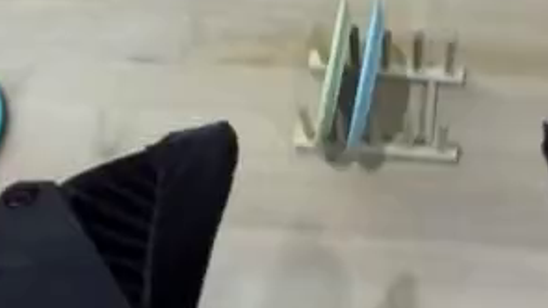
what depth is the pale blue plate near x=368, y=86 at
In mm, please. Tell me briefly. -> The camera sees the pale blue plate near x=368, y=86 at a depth of 440 millimetres.
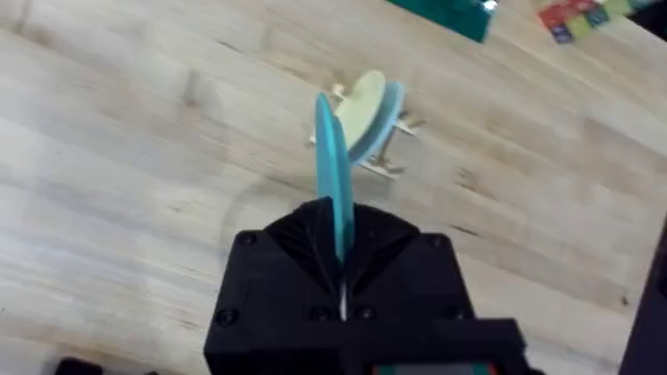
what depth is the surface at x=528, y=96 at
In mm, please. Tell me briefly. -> The camera sees the surface at x=528, y=96 at a depth of 572 millimetres.
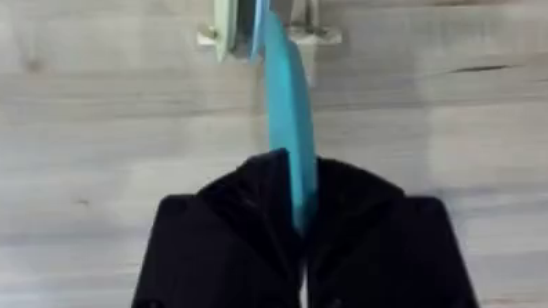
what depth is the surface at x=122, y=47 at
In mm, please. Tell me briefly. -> The camera sees the surface at x=122, y=47 at a depth of 455 millimetres.
